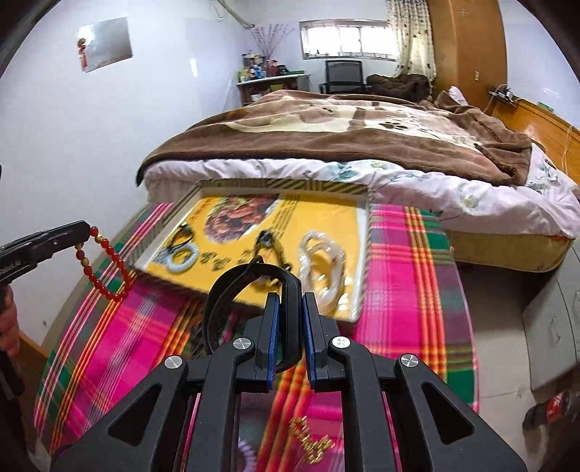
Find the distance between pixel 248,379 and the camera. 6.5cm
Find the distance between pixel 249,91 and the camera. 217.7cm
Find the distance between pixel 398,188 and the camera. 49.5cm
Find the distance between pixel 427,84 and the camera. 156.7cm
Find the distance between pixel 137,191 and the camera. 128.3cm
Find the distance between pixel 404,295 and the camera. 22.3cm
